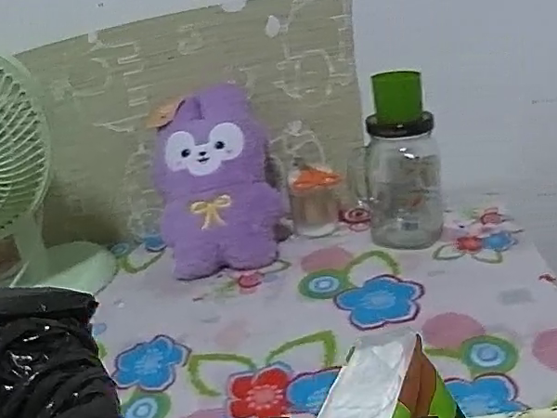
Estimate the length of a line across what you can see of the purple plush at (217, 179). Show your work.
Physical size ≈ 12.1 cm
Opposite edges: (158, 189), (264, 172)
Apparent size = sqrt((264 - 158)^2 + (189 - 172)^2) = 107 px
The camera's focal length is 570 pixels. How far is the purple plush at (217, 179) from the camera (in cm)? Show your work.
Distance = focal length * physical size / apparent size = 570 * 12.1 / 107 = 64.5 cm
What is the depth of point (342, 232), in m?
0.678
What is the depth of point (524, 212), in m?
0.766
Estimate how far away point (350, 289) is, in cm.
56.0
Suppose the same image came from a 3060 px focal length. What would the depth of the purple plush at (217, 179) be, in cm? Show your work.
Distance = focal length * physical size / apparent size = 3060 * 12.1 / 107 = 346.0 cm
